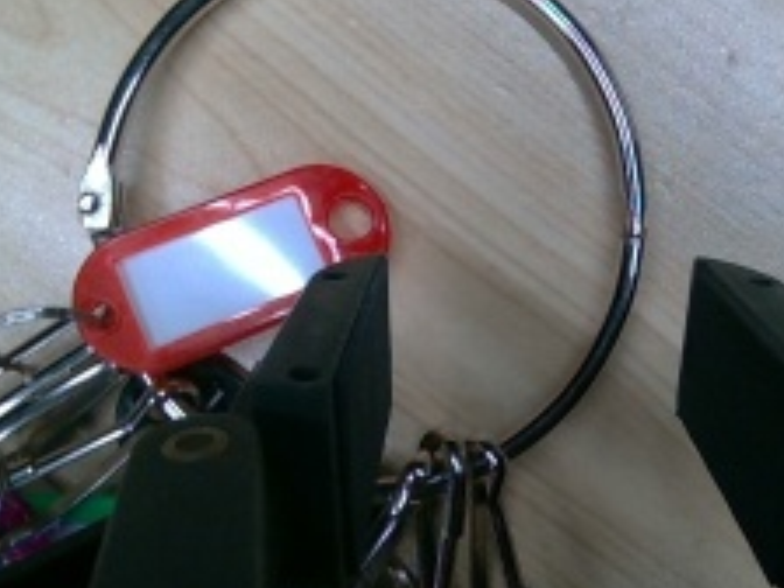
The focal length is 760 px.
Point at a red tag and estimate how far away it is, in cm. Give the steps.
Location: (225, 264)
Edges: (83, 328), (382, 208)
Apparent size = √((382 - 83)² + (328 - 208)²) = 322 px
Physical size ≈ 4.6 cm
Distance from the camera = focal length × physical size / apparent size = 760 × 4.6 / 322 = 10.9 cm
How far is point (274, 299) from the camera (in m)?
0.113
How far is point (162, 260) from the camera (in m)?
0.111
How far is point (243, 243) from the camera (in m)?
0.113
